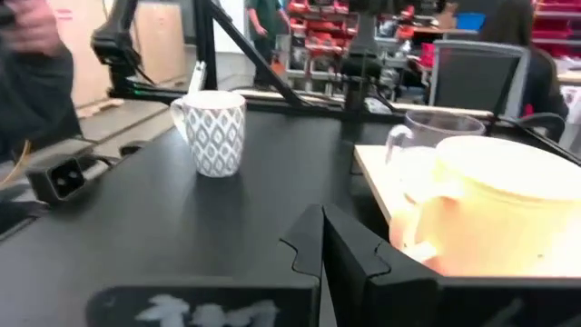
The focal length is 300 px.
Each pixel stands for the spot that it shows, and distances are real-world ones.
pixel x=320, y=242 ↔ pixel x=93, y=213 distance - 360 mm
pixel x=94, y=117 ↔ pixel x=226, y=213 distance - 3749 mm
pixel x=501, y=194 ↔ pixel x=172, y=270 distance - 264 mm
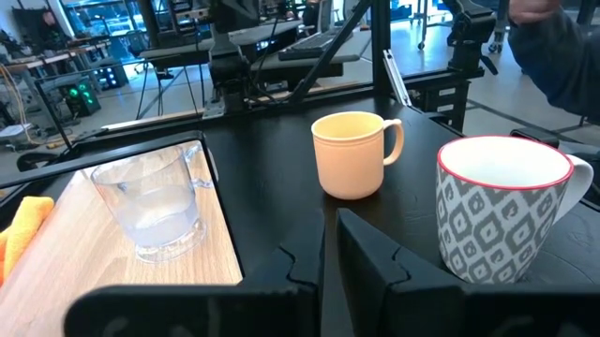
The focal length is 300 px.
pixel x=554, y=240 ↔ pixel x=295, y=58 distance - 860 mm
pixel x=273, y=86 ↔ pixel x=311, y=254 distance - 1004 mm
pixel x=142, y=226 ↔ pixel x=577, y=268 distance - 380 mm
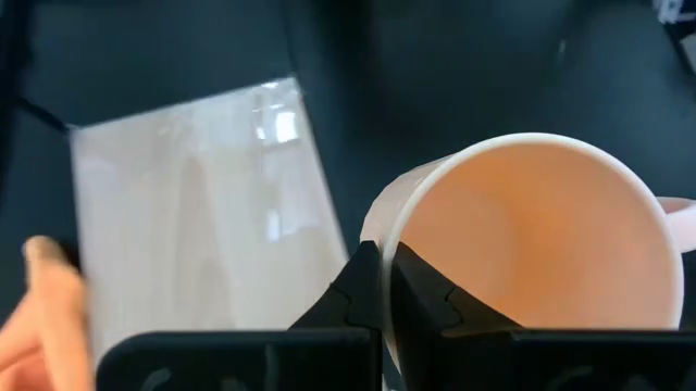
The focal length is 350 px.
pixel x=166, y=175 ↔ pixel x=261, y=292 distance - 133 mm
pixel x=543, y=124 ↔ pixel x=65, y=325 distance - 456 mm
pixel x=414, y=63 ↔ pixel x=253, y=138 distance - 198 mm
